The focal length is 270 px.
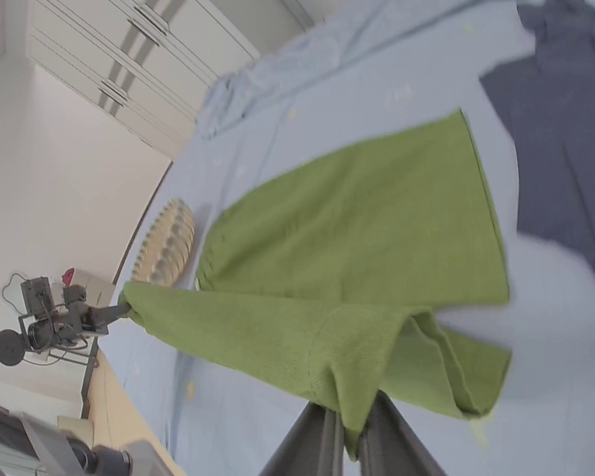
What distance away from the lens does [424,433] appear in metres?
0.171

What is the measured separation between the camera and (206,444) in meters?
0.330

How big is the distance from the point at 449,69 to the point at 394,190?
25.7cm

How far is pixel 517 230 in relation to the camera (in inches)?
7.48

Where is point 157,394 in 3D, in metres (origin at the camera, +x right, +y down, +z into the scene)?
(-0.303, 0.314, 0.478)

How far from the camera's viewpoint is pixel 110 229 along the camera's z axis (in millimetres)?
2939

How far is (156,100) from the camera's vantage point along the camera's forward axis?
5.637 feet

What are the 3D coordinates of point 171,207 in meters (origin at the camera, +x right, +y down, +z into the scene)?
(-0.356, -0.088, 0.727)

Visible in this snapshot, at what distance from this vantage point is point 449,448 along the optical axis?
0.152 meters

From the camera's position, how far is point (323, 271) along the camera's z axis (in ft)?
1.026

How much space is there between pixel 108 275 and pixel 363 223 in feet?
11.986

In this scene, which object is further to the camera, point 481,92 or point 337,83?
point 337,83

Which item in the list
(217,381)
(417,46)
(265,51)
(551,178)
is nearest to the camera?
(551,178)

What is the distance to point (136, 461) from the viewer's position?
1.238ft

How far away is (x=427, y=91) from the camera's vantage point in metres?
0.360

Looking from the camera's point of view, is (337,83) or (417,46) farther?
(337,83)

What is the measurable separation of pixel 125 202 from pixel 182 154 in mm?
2287

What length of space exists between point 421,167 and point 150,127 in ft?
7.785

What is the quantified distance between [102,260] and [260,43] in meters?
2.983

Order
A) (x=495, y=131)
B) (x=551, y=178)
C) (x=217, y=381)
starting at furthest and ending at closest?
(x=217, y=381)
(x=495, y=131)
(x=551, y=178)

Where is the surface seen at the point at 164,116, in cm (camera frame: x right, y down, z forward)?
(-103.1, -91.8, 187.2)

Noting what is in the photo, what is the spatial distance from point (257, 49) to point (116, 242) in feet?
9.484

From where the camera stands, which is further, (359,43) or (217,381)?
(359,43)
